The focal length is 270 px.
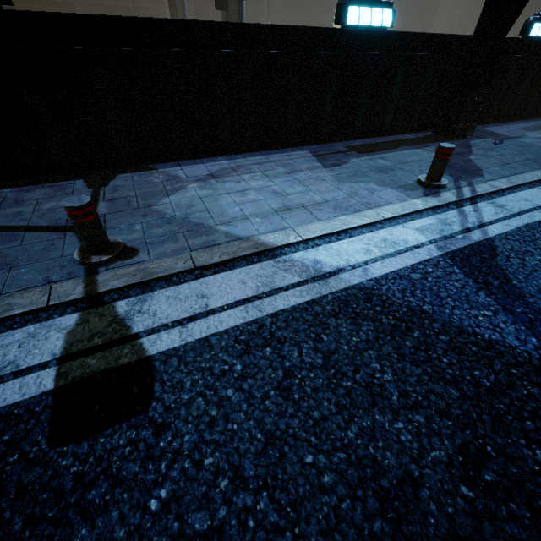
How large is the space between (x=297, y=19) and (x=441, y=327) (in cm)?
6517

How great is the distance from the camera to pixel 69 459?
1469 millimetres

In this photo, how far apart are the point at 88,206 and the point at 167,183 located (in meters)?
2.02

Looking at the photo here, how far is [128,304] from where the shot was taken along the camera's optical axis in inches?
93.1

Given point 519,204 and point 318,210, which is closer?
point 318,210

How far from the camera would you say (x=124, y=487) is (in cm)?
138

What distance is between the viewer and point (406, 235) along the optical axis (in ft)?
10.8

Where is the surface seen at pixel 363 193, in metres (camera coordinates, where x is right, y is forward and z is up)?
(1.44, 4.20, 1.20)

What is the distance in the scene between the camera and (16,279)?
254 centimetres

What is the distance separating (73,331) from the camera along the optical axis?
2105 mm

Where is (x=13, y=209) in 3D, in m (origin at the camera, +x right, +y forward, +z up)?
(-3.40, 3.57, 0.81)

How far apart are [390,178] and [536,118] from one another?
8885 mm

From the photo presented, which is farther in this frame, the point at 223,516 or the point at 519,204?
the point at 519,204

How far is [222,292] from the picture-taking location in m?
2.47

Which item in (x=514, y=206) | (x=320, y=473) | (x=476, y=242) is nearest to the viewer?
(x=320, y=473)

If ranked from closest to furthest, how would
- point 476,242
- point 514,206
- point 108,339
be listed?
point 108,339, point 476,242, point 514,206

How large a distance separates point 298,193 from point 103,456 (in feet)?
12.2

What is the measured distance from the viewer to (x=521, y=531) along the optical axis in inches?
50.7

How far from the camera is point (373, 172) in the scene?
488 centimetres

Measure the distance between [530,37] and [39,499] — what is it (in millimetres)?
12398

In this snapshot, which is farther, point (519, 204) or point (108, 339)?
point (519, 204)

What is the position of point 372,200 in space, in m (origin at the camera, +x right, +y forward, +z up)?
(1.51, 4.00, 1.03)

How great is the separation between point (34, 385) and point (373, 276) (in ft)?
9.22
